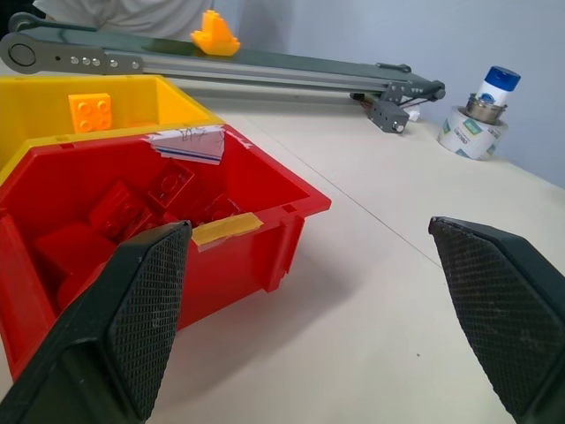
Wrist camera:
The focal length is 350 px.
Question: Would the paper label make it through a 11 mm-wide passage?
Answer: No.

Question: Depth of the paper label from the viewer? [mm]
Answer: Approx. 251 mm.

